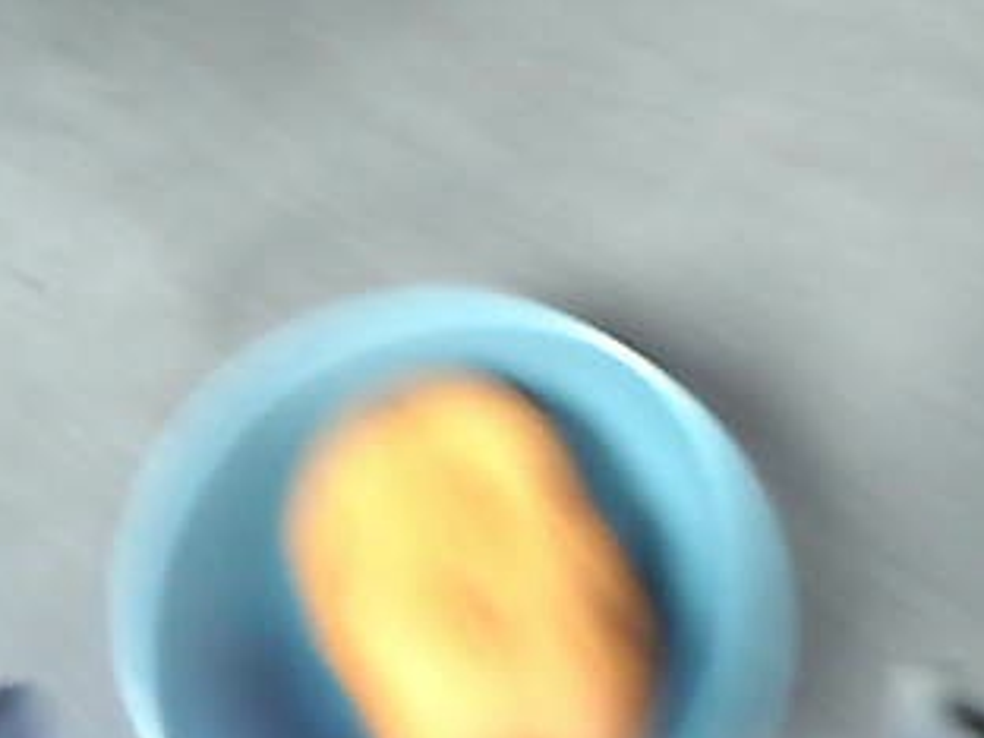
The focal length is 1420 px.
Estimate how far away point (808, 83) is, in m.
0.329
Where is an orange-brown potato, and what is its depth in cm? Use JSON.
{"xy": [477, 603], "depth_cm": 26.0}
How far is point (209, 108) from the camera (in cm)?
34.8
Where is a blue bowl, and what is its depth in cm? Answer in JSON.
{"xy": [253, 736], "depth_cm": 28.4}
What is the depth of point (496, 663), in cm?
25.9
